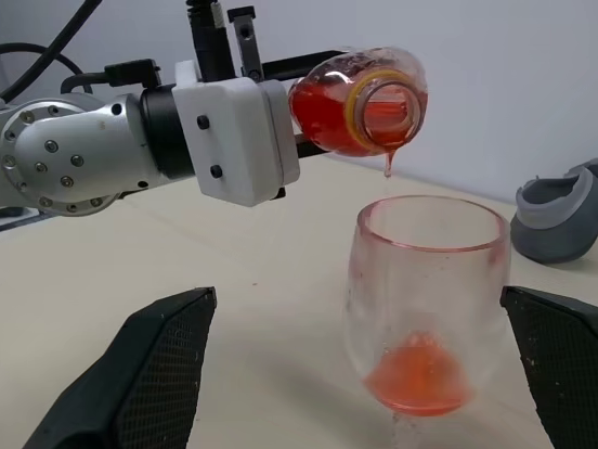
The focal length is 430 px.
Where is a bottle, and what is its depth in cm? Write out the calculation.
Pixel: (361, 103)
Endpoints: (355, 53), (363, 156)
Apparent size = √((363 − 355)² + (156 − 53)²) = 103 px
True size ≈ 4.7 cm
Depth = focal length × true size ÷ apparent size = 430 × 4.7 ÷ 103 = 19.6 cm
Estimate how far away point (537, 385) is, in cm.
8.7
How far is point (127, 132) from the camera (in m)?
0.202
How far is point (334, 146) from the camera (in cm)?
20.1
